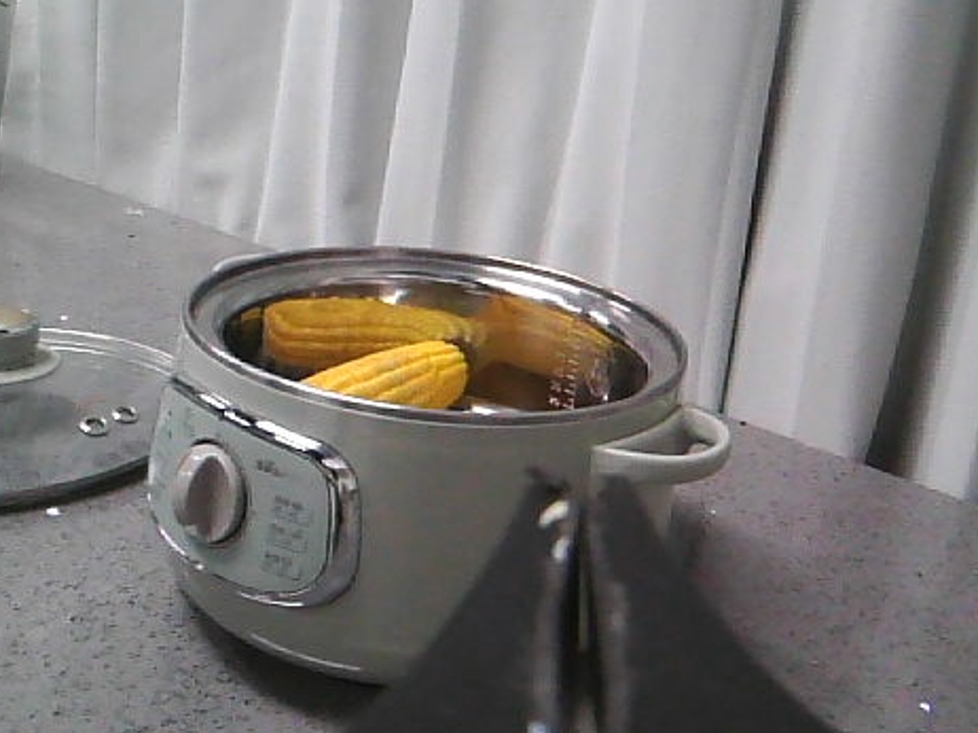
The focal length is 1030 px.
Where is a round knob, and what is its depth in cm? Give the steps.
Position in the image: (210, 486)
Opposite edges: (208, 443), (208, 543)
Size in the image = 543 - 443 = 100 px
True size: about 4.1 cm
Distance = focal length * true size / size in the image = 1030 * 4.1 / 100 = 42.2 cm
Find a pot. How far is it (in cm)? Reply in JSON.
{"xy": [329, 524], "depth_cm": 40.1}
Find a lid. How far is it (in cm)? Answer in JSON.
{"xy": [32, 418], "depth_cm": 62.4}
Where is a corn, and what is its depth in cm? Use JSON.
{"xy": [422, 371], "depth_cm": 53.3}
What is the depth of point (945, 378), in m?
0.74
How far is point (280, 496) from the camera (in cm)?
40.9
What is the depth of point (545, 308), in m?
0.60
